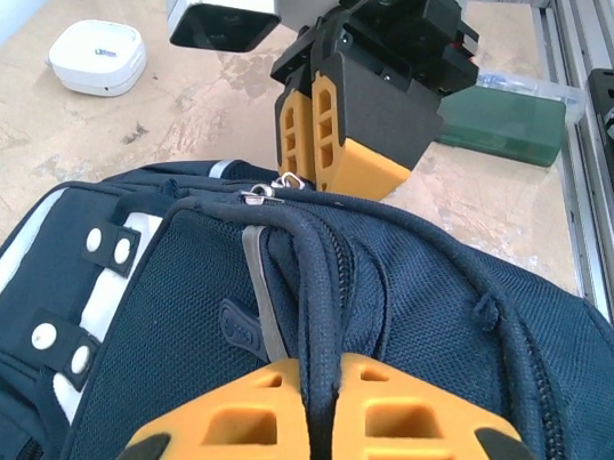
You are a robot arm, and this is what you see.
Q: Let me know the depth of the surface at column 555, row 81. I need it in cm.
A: about 51.1 centimeters
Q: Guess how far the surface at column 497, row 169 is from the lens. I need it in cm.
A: about 42.5 centimeters
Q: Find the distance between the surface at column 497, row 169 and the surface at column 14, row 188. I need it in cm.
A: about 48.0 centimeters
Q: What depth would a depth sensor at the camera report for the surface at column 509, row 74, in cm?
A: about 48.2 centimeters
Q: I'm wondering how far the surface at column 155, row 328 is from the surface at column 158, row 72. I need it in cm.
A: about 49.9 centimeters
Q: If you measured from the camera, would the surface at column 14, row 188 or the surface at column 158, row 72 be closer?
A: the surface at column 14, row 188
